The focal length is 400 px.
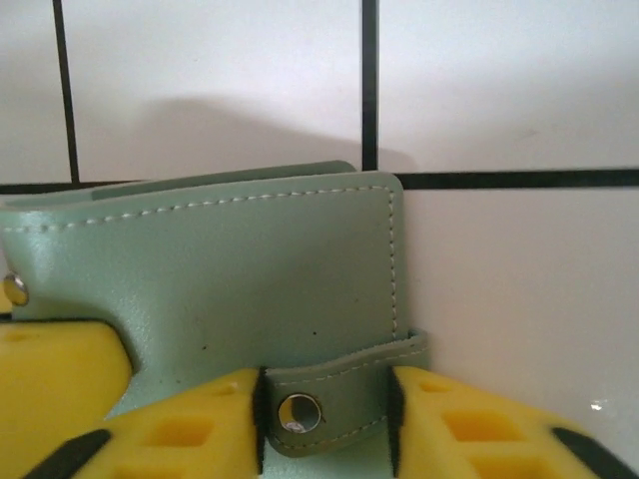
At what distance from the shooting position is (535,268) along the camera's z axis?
3.31 inches

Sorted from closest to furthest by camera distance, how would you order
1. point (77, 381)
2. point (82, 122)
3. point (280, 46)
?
point (77, 381) → point (280, 46) → point (82, 122)

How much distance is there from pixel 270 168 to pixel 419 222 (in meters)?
0.040

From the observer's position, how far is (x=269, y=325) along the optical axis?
0.284 feet

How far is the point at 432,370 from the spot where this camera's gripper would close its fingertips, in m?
0.026

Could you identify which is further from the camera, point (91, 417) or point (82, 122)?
point (82, 122)

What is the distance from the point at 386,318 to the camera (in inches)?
3.52

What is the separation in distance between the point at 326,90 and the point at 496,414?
77 mm

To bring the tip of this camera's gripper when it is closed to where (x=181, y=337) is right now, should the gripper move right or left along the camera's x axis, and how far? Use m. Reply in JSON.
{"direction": "left", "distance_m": 0.032}

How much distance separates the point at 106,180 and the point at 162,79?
3.8cm

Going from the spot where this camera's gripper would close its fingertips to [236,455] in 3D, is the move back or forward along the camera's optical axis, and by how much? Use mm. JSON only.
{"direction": "back", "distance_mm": 35}

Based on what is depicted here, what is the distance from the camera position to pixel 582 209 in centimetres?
7.9

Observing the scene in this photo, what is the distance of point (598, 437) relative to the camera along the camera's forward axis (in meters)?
0.084

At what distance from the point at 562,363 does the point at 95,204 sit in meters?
0.103

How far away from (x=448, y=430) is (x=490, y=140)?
0.058 m

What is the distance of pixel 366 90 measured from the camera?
0.092m

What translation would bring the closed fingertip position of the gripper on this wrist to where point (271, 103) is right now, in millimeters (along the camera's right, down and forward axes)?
(-14, -70, 8)

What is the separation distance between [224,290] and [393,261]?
37 millimetres

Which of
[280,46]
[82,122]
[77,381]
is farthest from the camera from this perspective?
[82,122]

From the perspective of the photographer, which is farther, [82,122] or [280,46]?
[82,122]

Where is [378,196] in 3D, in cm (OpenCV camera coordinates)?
(1.3, -1.0, 8.5)

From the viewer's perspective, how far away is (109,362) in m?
0.080

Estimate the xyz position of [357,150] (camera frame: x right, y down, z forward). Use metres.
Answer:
(0.009, -0.022, 0.094)

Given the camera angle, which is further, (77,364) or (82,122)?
(82,122)

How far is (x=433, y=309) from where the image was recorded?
0.306 ft

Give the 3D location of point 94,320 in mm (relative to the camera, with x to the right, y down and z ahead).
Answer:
(-47, 16, 81)

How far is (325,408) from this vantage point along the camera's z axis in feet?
0.287
